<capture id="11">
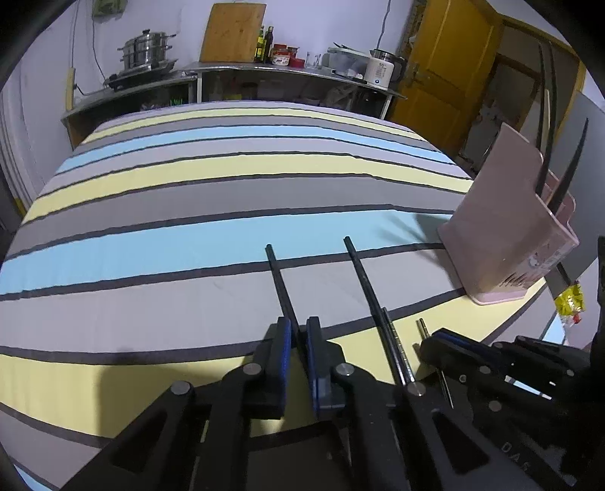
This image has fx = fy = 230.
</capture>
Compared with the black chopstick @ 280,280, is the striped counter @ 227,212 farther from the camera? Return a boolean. true
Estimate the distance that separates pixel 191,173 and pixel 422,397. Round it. They're about 10 in apart.
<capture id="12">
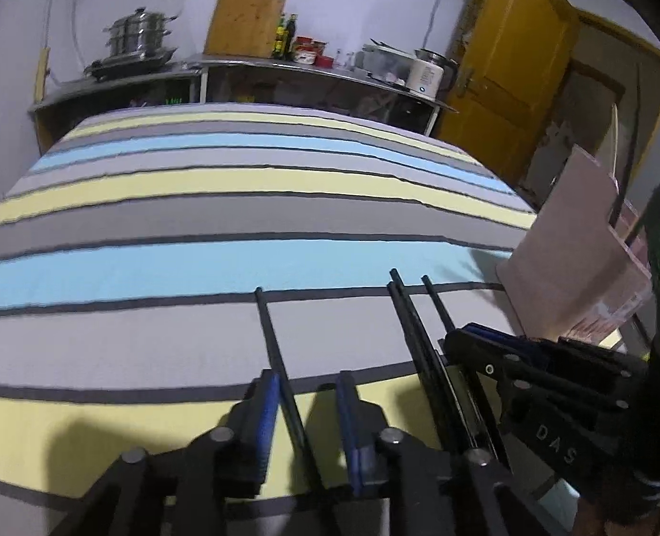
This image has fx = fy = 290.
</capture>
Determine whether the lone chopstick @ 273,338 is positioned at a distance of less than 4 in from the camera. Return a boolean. false
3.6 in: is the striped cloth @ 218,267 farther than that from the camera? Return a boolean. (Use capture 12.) true
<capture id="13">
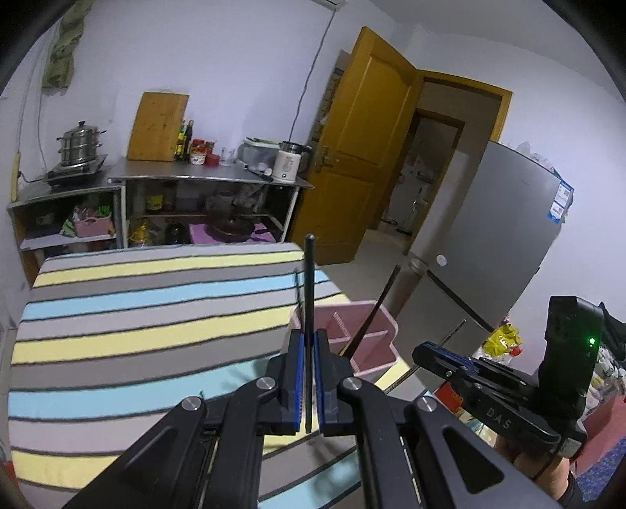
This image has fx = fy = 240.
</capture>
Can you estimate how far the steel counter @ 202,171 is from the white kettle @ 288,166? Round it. Close to 19 in.
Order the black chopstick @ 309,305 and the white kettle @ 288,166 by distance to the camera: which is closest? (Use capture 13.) Looks like the black chopstick.
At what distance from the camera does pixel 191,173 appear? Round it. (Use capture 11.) 8 in.
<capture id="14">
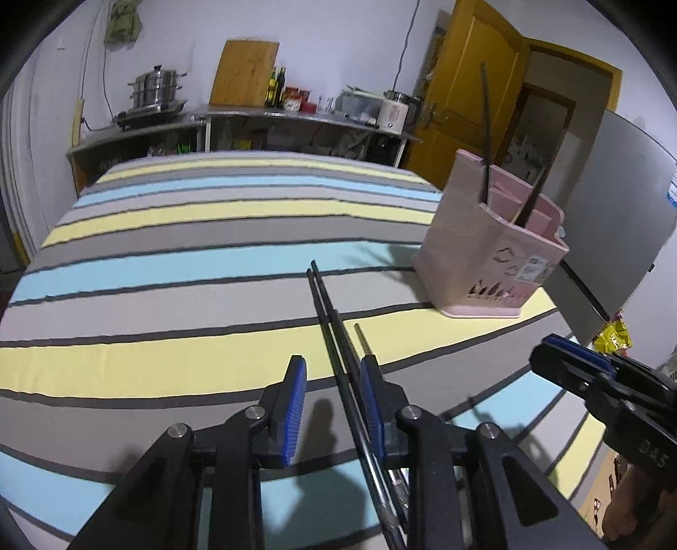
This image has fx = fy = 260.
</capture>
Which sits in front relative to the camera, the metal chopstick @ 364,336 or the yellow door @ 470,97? It looks like the metal chopstick is nearer.
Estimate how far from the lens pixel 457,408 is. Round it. Around 7 in.
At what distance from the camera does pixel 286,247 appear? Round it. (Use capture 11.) Close to 6 in.
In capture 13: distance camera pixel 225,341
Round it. 15 in.
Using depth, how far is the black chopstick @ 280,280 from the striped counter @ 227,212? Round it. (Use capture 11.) Close to 3 in.
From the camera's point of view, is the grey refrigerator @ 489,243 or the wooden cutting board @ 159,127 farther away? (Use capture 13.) The wooden cutting board is the farther one.
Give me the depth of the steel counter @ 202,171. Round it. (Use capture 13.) Somewhere near 44 in.
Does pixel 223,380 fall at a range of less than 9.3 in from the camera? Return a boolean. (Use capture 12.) true
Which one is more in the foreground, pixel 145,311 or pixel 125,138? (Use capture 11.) Pretty sure it's pixel 145,311.
